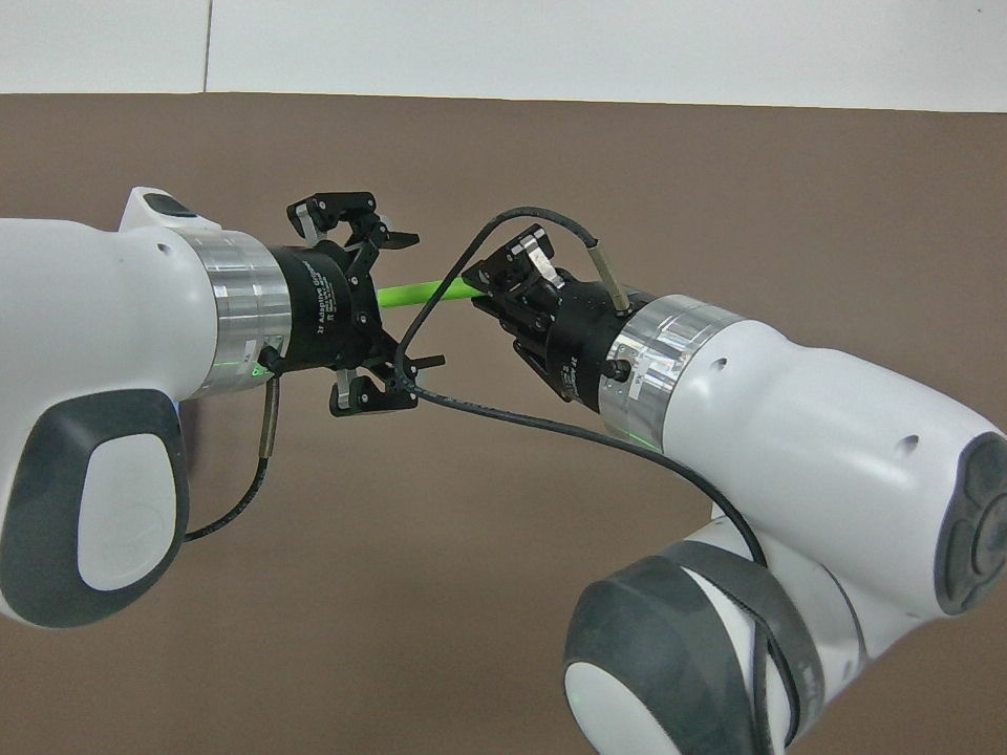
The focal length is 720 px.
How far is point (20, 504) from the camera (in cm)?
28.5
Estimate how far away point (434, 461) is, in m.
0.86
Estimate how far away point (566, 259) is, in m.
0.90
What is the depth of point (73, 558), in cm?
29.4
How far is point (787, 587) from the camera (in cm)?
31.5
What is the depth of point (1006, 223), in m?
0.92
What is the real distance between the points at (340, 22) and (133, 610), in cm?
77.4
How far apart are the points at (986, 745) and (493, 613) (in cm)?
58.4
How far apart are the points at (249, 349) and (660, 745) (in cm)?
26.4
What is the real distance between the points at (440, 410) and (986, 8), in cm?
90.6
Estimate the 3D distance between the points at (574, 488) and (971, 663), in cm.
51.0
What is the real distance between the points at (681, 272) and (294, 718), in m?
0.70
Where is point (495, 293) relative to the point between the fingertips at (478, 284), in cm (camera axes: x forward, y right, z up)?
-5.3, 1.3, -1.3
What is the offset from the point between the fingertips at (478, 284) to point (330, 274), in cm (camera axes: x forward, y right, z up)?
-11.1, -8.4, -0.8
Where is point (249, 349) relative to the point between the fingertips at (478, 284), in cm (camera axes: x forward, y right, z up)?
-16.8, -11.2, -5.5
